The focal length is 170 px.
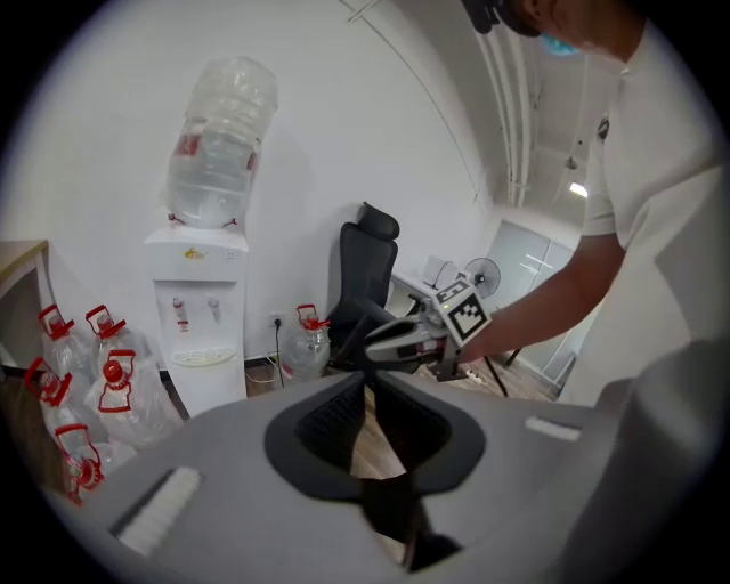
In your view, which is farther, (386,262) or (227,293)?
(386,262)

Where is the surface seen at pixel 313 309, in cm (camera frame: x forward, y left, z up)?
(87.6, 26.8, -10.3)

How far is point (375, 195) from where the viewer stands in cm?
97.2

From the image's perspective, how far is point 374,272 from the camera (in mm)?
1057

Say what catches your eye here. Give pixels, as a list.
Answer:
- upturned bottle (221, 137)

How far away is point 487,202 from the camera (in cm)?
233.7

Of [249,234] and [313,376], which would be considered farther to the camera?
[313,376]

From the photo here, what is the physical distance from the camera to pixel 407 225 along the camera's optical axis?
4.171 ft

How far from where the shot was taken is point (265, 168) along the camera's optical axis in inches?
21.74

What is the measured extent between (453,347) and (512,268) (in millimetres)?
3751

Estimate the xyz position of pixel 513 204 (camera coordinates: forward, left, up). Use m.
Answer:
(2.579, -3.006, 1.719)

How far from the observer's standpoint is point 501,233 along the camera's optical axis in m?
2.831

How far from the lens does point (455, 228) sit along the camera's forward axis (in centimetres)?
183.4

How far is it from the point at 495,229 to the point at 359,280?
3439mm

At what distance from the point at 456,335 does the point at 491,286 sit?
321.6 centimetres

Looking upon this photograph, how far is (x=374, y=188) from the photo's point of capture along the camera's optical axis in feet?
3.092

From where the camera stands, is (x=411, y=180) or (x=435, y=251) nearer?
(x=411, y=180)

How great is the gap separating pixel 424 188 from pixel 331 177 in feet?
2.765
